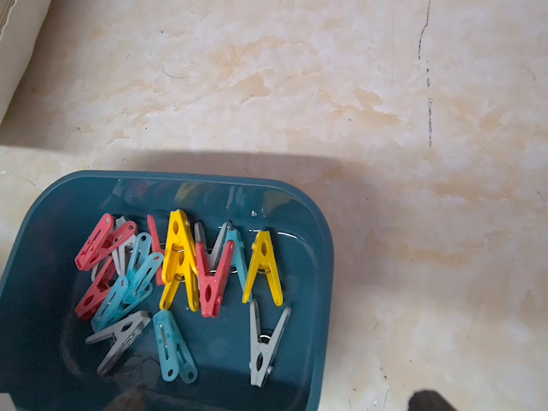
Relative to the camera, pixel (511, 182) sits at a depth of 0.264 metres.
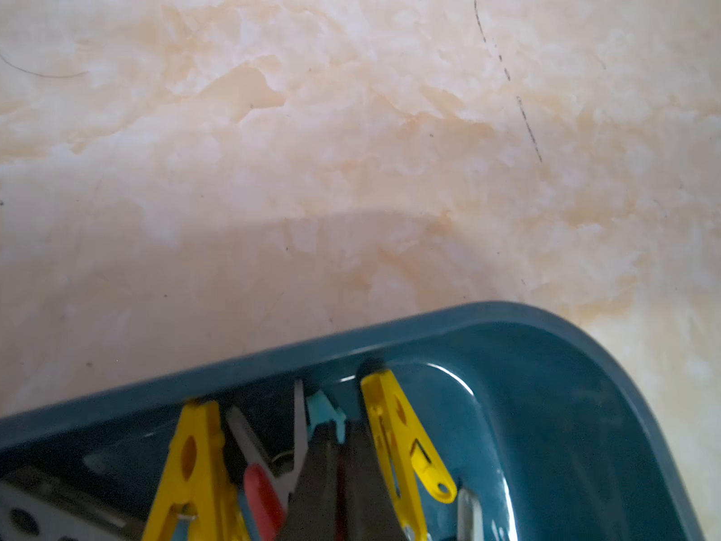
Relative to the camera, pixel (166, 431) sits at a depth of 0.115 metres.
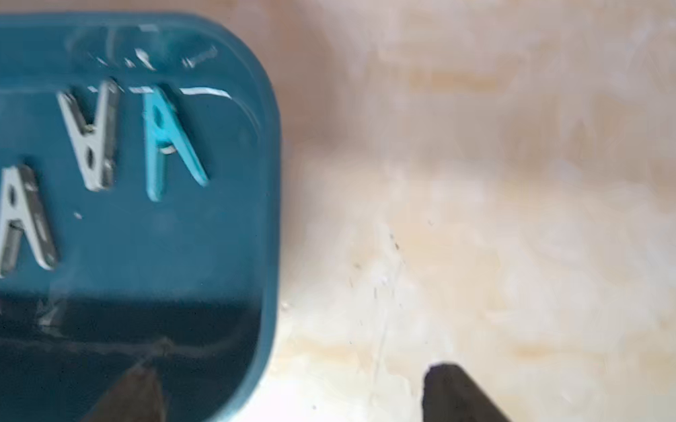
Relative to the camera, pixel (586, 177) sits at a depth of 0.249 metres.
